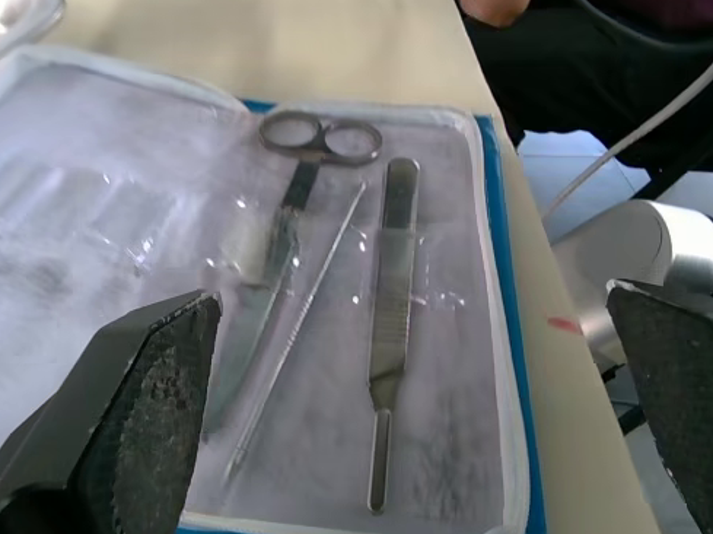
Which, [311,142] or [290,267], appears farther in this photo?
[311,142]

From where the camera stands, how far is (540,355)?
0.14 metres

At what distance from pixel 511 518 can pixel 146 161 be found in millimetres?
145

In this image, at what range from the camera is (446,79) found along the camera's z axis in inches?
9.39

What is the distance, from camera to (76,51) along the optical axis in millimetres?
226

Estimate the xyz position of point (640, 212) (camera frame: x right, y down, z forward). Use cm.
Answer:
(17.9, -3.4, 35.9)

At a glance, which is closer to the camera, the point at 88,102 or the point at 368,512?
the point at 368,512

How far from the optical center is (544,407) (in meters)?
0.13

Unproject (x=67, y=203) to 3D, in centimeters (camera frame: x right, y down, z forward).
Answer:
(-8.4, -1.9, 16.8)

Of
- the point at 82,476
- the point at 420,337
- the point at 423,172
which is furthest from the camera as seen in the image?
the point at 423,172

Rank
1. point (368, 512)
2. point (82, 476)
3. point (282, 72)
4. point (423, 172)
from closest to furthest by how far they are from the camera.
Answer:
point (82, 476) → point (368, 512) → point (423, 172) → point (282, 72)

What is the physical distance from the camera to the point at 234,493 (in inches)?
4.40

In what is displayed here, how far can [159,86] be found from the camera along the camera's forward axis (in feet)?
0.72

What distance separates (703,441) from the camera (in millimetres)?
75

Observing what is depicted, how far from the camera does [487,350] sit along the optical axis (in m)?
0.14

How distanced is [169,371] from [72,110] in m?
0.16

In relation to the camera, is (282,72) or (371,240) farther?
(282,72)

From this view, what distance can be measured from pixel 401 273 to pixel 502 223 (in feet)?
0.13

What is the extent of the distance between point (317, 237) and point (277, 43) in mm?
138

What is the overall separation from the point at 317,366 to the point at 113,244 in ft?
0.22

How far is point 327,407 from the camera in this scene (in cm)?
12.9

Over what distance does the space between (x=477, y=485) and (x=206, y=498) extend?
0.173 feet

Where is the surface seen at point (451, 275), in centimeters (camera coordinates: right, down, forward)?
(2.5, 0.2, 15.6)
